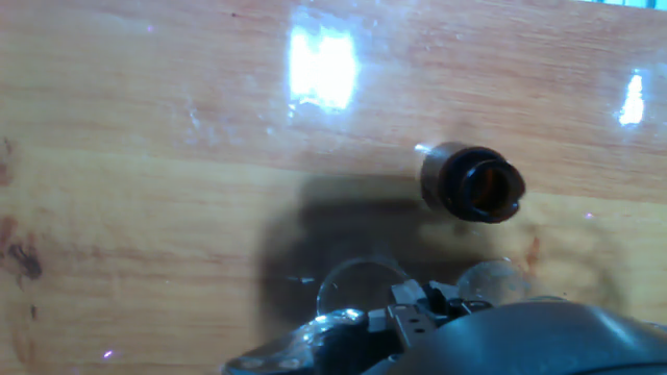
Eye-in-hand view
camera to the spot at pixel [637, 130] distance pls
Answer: 41 centimetres
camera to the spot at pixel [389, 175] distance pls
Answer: 41 centimetres
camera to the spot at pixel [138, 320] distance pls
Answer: 42 centimetres
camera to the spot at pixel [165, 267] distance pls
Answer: 42 centimetres
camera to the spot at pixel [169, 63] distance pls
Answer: 39 centimetres
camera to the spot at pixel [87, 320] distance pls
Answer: 42 centimetres
